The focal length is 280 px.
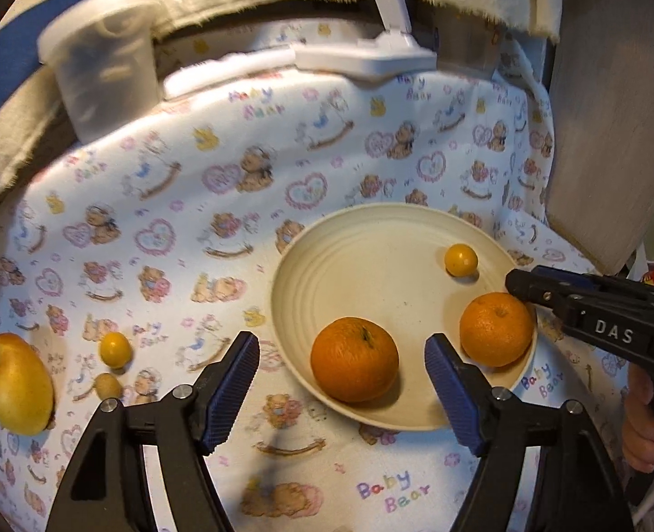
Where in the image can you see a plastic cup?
(101,78)

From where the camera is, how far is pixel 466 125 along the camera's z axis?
23.3cm

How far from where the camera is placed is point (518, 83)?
23.8 cm

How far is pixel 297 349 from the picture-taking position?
0.552ft

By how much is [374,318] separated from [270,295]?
73mm

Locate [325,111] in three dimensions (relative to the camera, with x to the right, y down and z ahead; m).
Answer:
(-0.002, -0.112, 0.180)

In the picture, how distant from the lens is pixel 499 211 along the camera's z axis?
0.281 m

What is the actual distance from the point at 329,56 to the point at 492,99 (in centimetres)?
18.7

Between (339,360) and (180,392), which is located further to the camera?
(339,360)

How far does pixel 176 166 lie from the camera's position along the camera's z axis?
16.3 cm

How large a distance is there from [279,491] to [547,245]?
374 mm

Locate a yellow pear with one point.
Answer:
(17, 384)

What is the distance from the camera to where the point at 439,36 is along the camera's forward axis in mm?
203

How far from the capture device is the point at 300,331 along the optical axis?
7.21 inches

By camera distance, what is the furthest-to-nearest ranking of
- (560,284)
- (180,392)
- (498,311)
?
(498,311) > (560,284) > (180,392)

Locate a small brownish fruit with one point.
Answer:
[108,386]

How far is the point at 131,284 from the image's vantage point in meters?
0.202

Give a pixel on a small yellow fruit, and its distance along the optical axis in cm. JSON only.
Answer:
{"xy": [461, 259], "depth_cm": 20.0}

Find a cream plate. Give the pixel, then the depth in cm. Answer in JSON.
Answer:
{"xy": [364, 250], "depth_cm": 23.6}

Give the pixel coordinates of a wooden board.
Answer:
(613, 119)

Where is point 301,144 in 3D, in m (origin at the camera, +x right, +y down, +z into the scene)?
(-0.020, -0.090, 0.192)

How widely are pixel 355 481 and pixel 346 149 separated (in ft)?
0.762

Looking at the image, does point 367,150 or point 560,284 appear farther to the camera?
point 367,150
